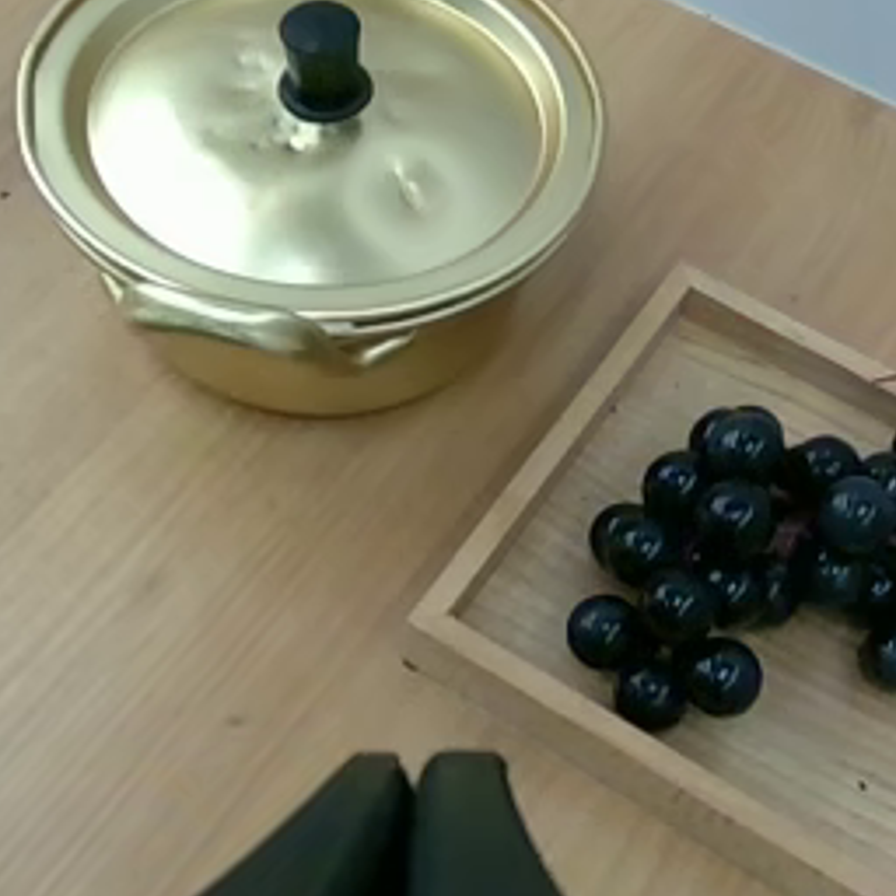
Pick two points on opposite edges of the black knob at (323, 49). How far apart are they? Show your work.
Actual size ~ 3.3 cm
Edges: (323, 1), (323, 124)
Size in the image = 124 - 1 = 123 px
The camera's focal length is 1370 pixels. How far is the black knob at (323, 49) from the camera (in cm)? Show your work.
Depth = focal length * actual size / size in the image = 1370 * 3.3 / 123 = 36.8 cm
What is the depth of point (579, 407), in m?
0.41
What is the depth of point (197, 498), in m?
0.40
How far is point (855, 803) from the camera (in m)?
0.37
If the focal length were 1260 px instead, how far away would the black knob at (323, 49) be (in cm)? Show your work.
Depth = focal length * actual size / size in the image = 1260 * 3.3 / 123 = 33.8 cm
